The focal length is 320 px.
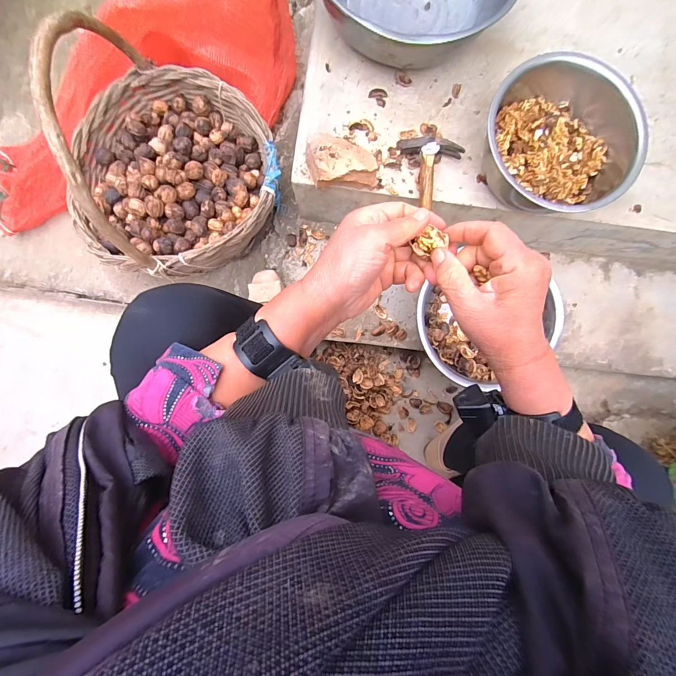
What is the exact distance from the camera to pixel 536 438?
20.1 centimetres

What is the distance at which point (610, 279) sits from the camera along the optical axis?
0.79 meters

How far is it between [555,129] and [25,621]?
0.80 meters

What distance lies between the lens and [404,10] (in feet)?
2.13

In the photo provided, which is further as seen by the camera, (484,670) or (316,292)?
(316,292)

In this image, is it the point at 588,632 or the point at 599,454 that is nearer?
the point at 588,632

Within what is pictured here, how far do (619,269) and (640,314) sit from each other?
12.2 cm

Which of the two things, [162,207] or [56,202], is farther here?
[56,202]

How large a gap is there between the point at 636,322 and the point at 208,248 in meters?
1.00

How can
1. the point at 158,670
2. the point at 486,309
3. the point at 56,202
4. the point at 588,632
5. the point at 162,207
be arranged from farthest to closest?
the point at 56,202 → the point at 162,207 → the point at 486,309 → the point at 588,632 → the point at 158,670

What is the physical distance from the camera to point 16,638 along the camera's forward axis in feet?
0.34

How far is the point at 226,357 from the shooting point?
0.27m

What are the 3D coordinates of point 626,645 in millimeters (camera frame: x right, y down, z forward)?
(83, 89, 93)

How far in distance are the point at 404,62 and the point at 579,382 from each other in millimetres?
824

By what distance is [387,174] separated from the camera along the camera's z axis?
24.14 inches

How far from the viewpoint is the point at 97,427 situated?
227 millimetres

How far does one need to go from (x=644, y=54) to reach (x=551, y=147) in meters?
0.38

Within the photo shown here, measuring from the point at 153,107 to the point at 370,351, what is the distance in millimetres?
719

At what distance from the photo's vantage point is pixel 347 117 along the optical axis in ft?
2.03

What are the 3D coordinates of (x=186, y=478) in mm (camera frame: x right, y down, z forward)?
(-70, 65, 149)

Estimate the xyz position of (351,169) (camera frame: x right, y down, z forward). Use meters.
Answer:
(0.023, -0.288, 0.553)

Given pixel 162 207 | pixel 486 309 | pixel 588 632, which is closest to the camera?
pixel 588 632

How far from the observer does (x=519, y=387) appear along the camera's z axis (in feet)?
0.89
